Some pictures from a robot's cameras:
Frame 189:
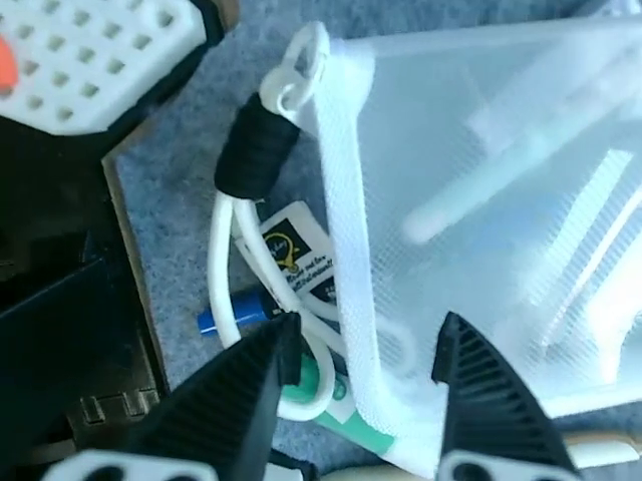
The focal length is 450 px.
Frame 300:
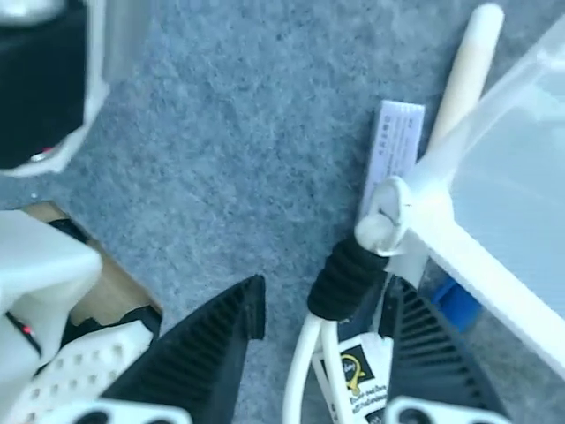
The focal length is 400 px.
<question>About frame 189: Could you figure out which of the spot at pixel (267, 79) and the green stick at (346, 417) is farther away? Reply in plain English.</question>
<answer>The green stick at (346, 417) is further away.</answer>
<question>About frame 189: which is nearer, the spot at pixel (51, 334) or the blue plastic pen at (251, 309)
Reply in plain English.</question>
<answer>The spot at pixel (51, 334) is in front.</answer>
